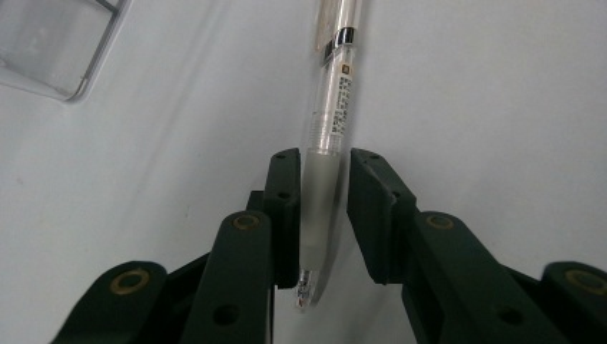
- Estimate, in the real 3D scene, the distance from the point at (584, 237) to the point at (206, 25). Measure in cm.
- They're about 15.4 cm apart.
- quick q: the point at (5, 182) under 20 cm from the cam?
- yes
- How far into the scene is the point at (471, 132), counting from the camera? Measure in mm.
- That's 107 mm.
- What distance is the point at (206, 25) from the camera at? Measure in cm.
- Approximately 12.2 cm.
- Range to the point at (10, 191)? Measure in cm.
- It's 13.3 cm away.
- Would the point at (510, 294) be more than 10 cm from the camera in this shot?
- no
